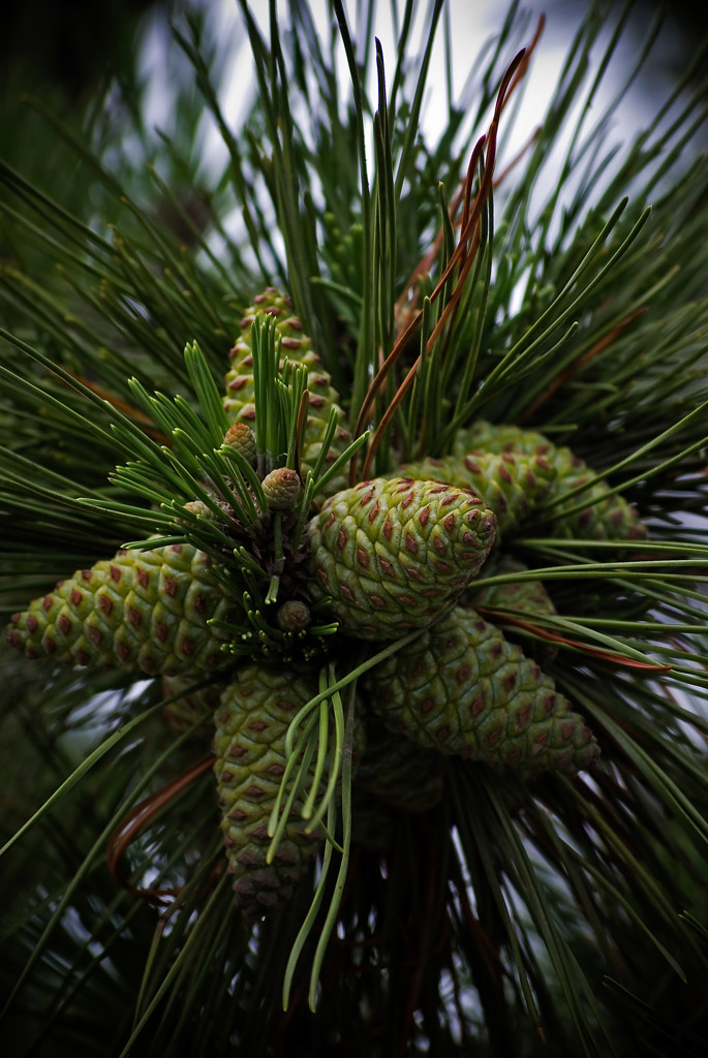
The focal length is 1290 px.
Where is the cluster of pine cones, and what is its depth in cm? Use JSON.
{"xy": [372, 605], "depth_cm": 44.5}
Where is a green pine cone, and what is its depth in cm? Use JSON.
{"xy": [260, 785], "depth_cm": 45.2}
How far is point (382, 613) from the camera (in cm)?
44.6
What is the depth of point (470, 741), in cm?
46.7
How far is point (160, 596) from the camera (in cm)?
45.9
